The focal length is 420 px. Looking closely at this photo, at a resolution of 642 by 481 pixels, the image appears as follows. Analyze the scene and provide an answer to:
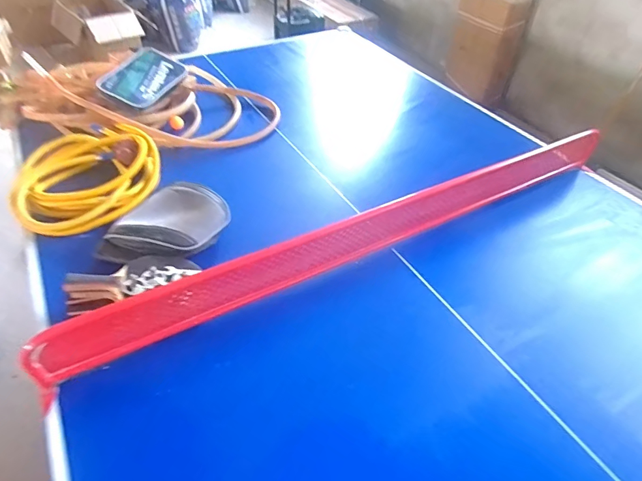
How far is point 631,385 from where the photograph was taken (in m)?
0.813

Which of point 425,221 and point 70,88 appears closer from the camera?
point 425,221

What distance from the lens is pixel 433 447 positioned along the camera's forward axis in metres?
0.790

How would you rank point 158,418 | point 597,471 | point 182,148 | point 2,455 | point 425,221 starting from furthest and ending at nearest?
point 2,455, point 182,148, point 425,221, point 158,418, point 597,471

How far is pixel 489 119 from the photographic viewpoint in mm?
1364

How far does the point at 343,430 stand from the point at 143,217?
0.662 m

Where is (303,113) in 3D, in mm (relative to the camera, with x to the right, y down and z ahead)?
(-99, -728, 2387)

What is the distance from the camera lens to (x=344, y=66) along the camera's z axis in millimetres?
2249

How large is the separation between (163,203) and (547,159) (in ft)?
3.455

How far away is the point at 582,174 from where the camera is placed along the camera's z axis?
1.329m

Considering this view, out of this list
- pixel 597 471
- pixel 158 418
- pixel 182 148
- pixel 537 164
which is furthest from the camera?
pixel 182 148

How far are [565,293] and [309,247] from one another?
0.609 m

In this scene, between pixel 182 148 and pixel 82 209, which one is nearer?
pixel 82 209

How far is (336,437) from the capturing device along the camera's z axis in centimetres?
84.6

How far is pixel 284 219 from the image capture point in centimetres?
136.9

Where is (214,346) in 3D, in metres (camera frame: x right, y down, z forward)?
(-0.219, 0.218, 0.859)

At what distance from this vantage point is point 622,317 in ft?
3.033

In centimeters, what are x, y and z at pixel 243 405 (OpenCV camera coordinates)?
(-16.0, 34.0, 86.0)

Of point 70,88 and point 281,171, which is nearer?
point 281,171

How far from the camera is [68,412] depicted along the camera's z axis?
0.728 meters

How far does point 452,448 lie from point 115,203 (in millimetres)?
947

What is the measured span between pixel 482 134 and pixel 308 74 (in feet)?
4.246

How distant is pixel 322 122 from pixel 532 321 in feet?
5.985
